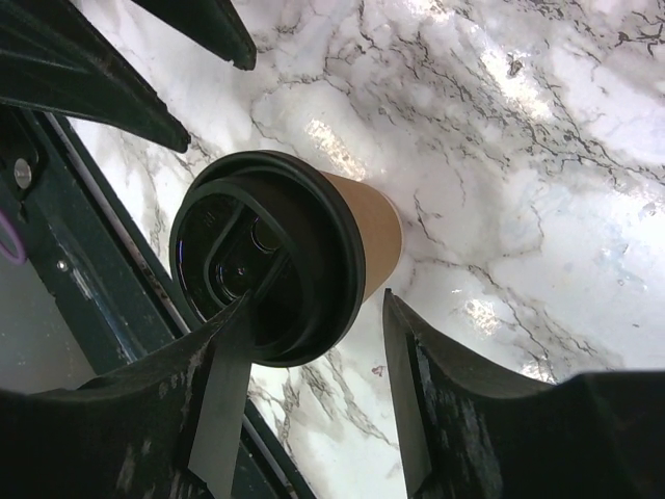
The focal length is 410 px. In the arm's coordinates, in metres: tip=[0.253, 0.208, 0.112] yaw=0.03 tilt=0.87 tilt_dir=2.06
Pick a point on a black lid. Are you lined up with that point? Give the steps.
Black lid: at (239, 229)
Going straight down, the gripper lands at: (318, 305)
Error right in the picture ≈ -0.029 m
Error up in the picture ≈ 0.028 m
Picture right, in the arm's axes = (cos(yaw), sin(yaw)) = (cos(0.03), sin(0.03)) = (1.000, 0.030)
Picture up, in the arm's axes = (-sin(yaw), cos(yaw)) = (-0.030, 1.000)
Move = error right * picture right + error up * picture up = -0.029 * (1.000, 0.030) + 0.028 * (-0.030, 1.000) = (-0.030, 0.027) m
Target = tip + move = (0.253, 0.208) + (-0.030, 0.027) = (0.223, 0.235) m
Distance to move = sqrt((-0.030)^2 + 0.027^2) = 0.040 m
Lined up (within 0.02 m)? 0.040 >= 0.02, so no
